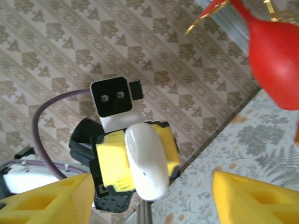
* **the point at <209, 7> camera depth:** 8.5 inches
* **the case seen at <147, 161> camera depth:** 4.0 inches
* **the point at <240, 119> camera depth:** 24.6 inches
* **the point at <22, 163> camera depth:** 13.3 inches
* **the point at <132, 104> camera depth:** 8.3 inches
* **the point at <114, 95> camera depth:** 8.1 inches
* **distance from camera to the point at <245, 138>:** 21.1 inches
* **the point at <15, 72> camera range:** 26.9 inches
